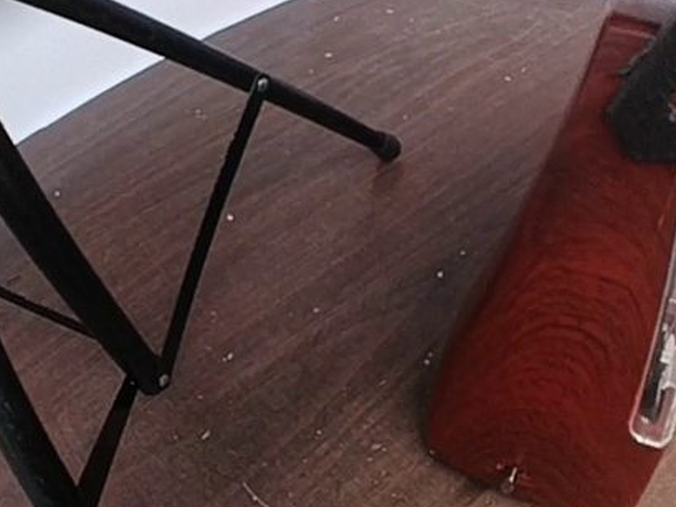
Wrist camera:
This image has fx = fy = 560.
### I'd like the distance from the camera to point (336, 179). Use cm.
About 39.3 centimeters

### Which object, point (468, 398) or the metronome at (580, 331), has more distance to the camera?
Point (468, 398)

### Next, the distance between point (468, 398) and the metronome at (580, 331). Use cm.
About 6.2 centimeters

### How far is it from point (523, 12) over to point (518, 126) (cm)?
About 22.4 centimeters

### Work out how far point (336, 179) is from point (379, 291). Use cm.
About 10.6 centimeters

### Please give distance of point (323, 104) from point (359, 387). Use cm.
About 15.7 centimeters

